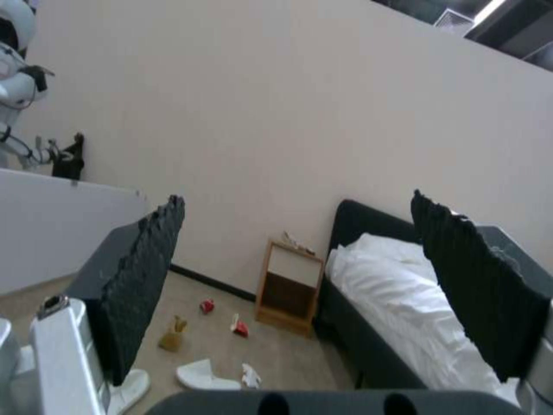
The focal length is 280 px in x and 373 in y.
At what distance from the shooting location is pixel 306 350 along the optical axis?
1828 mm

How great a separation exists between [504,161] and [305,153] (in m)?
1.735

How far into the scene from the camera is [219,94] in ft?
7.679

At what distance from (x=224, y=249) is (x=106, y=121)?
4.164 feet

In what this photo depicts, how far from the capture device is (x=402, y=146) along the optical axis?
2.386 meters

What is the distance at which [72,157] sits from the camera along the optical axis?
6.069 feet

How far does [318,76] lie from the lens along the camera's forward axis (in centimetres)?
234.8

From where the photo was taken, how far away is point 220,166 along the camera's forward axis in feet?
7.705

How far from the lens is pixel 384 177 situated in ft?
7.845

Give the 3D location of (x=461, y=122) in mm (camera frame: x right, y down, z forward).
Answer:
(1578, -558, 2388)

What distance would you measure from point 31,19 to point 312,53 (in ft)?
6.218

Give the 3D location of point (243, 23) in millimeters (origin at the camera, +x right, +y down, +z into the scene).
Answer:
(-285, -1160, 2322)

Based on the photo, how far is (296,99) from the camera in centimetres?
235.2

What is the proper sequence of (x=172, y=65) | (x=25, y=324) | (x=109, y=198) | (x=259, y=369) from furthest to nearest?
(x=172, y=65) → (x=109, y=198) → (x=259, y=369) → (x=25, y=324)

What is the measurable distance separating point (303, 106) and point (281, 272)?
1.063 m

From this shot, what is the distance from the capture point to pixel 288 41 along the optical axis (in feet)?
7.653

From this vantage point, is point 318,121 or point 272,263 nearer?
point 272,263

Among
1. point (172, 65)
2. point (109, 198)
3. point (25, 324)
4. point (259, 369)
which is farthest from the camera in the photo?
point (172, 65)

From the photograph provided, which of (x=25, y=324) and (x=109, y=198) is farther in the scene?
(x=109, y=198)

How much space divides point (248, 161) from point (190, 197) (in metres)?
0.535

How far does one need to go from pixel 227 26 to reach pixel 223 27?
1.14 inches

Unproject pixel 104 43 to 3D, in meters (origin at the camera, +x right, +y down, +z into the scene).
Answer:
(-1.442, -1.036, 2.313)
